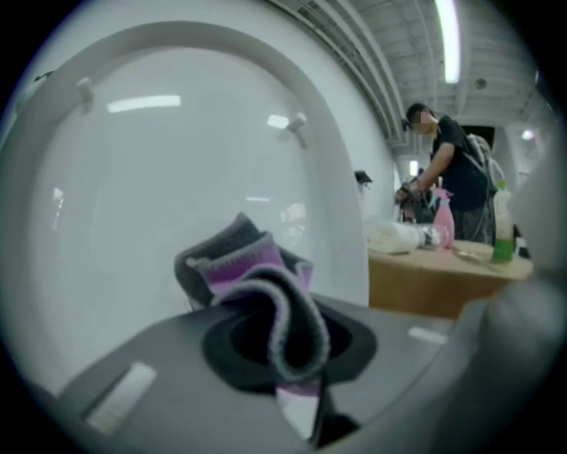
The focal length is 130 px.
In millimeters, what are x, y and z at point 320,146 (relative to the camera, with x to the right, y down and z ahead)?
(48, -106, 158)

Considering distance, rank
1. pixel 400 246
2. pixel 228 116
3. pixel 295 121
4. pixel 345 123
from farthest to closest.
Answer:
pixel 345 123 → pixel 400 246 → pixel 295 121 → pixel 228 116

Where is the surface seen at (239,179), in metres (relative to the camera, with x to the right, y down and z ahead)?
(-0.042, -0.044, 0.118)

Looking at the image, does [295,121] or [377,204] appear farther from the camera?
[377,204]

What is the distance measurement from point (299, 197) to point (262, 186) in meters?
0.048

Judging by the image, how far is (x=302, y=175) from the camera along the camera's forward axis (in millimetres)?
160

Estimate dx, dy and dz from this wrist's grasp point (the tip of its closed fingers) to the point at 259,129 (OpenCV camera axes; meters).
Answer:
(-0.036, -0.159, 0.016)

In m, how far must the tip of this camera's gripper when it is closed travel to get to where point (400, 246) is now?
0.226

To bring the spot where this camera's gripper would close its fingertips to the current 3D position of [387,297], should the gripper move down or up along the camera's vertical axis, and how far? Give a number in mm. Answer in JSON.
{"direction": "down", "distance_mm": 43}

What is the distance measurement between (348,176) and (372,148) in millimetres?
1856

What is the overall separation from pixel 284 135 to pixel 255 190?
8.2cm

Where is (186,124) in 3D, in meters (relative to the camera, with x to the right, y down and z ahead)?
(-0.086, -0.090, 0.084)

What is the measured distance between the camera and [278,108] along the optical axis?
138mm

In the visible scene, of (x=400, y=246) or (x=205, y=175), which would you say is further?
(x=400, y=246)

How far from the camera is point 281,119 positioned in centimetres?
14.1

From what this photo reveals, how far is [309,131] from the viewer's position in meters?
0.157

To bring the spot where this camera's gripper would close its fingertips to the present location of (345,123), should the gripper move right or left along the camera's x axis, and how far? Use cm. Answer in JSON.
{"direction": "right", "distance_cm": 48.8}

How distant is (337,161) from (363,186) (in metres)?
1.240

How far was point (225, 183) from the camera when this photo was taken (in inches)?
4.35

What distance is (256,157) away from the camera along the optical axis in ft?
0.414

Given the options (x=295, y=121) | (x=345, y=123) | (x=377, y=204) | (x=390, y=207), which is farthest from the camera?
(x=390, y=207)

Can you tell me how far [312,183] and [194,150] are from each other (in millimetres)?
134

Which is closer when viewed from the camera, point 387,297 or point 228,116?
point 228,116

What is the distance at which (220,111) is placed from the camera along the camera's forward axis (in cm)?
10.1

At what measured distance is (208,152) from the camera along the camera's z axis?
10.0 centimetres

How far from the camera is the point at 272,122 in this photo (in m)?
0.134

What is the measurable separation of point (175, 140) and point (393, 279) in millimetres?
281
